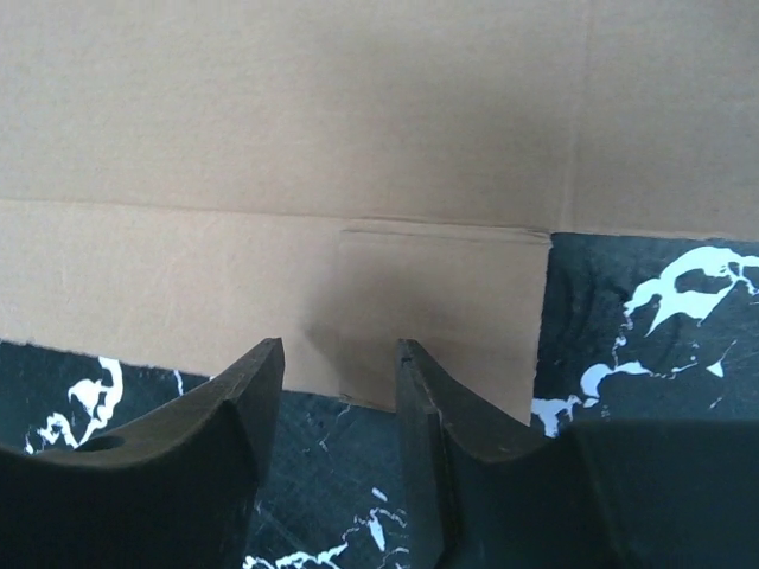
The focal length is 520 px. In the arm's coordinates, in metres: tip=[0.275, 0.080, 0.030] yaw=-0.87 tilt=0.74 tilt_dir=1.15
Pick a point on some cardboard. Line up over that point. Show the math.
Cardboard: at (219, 174)
Where the gripper would land: (356, 334)
Gap right in the picture: about -0.047 m
Gap up in the picture: about 0.050 m
Picture right, in the arm's axes = (cos(yaw), sin(yaw)) = (cos(-0.87), sin(-0.87)) = (0.645, -0.764)
Picture up, in the arm's axes = (-sin(yaw), cos(yaw)) = (0.764, 0.645)
Move = gap right * picture right + gap up * picture up = -0.047 * (0.645, -0.764) + 0.050 * (0.764, 0.645) = (0.008, 0.068) m
New position = tip + move = (0.275, 0.080) + (0.008, 0.068) = (0.283, 0.148) m
Distance to move = sqrt(0.008^2 + 0.068^2) = 0.068 m
Lined up before moving (within 0.02 m)? 0.068 >= 0.02, so no
